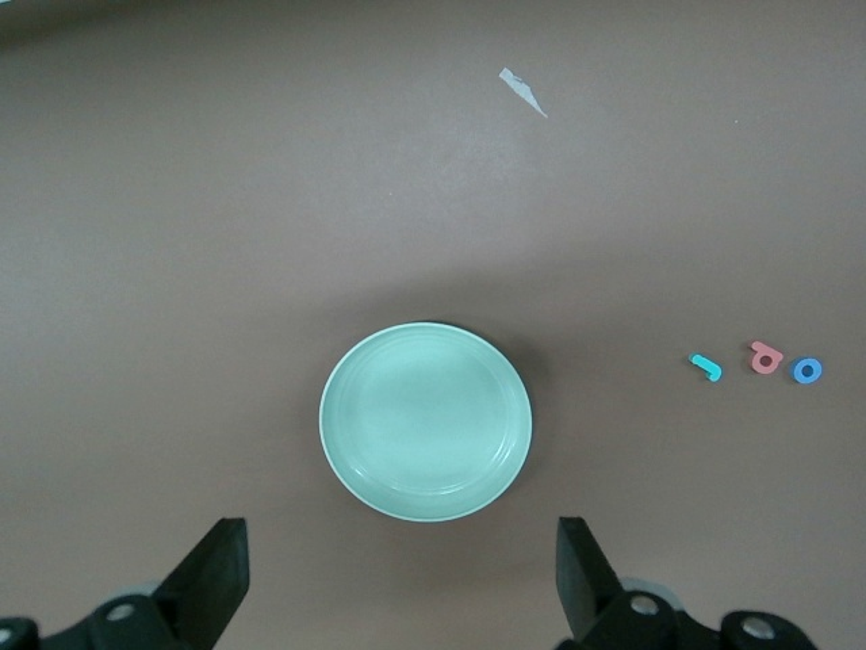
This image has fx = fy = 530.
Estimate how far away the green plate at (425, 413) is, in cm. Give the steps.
Real size ≈ 19.5 cm
Edge pixels: (320, 421), (531, 421)
Size in pixels = 531 - 320 = 211 px
Depth = focal length · real size / size in pixels = 530 · 19.5 / 211 = 49.0 cm
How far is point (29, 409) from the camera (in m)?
0.525
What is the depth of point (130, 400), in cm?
51.8
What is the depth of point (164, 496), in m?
0.538
